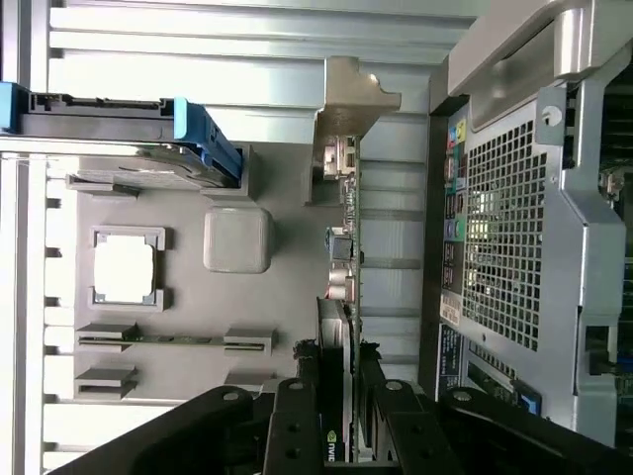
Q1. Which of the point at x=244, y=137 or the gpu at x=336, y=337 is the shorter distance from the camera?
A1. the gpu at x=336, y=337

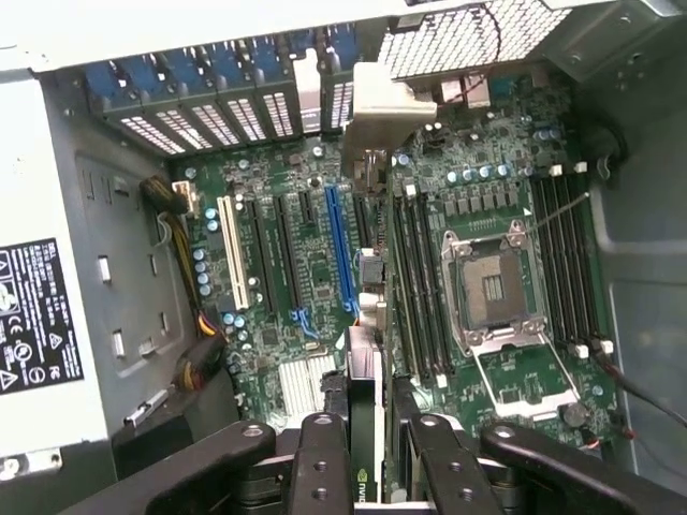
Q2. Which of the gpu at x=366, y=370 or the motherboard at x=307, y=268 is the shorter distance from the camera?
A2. the gpu

